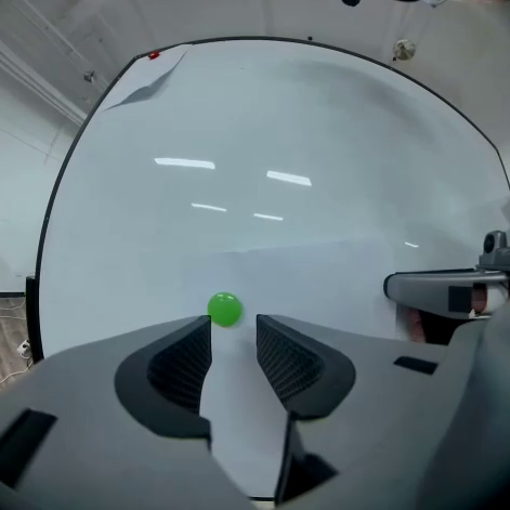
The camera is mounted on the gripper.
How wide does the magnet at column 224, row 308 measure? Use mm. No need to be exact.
31
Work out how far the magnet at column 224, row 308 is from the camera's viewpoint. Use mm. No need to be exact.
137
